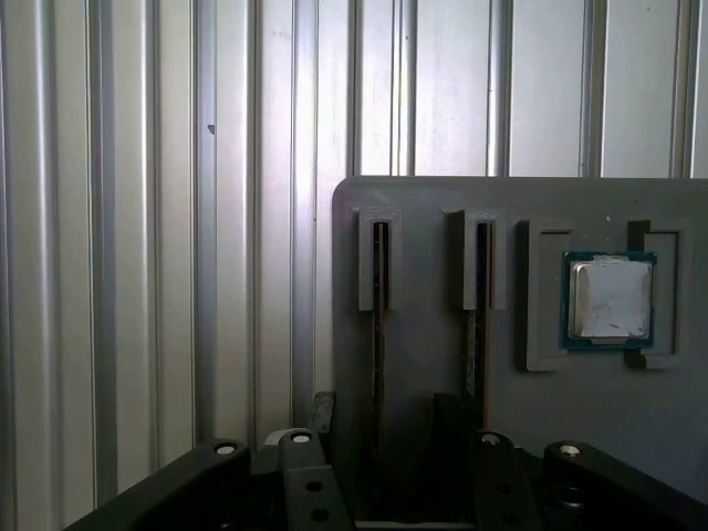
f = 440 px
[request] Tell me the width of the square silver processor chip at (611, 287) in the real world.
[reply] about 3.2 centimeters
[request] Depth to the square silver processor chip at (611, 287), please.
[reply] about 16.2 centimeters
